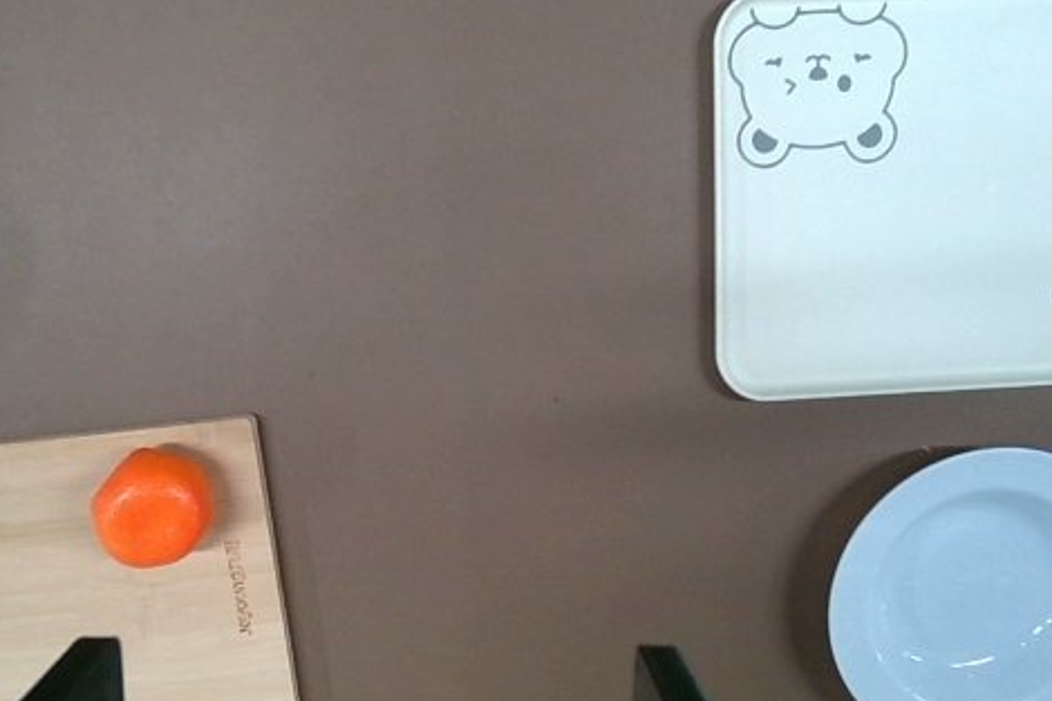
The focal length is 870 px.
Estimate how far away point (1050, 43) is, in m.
0.553
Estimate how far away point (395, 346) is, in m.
0.587
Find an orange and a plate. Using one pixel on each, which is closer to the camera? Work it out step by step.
Orange: pixel (151, 511), depth ≈ 53.1 cm
Plate: pixel (988, 592), depth ≈ 60.5 cm
Comparison: 53.1 < 60.5
Closer: orange
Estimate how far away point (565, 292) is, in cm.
58.2
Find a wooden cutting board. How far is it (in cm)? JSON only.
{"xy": [7, 578], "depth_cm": 59.8}
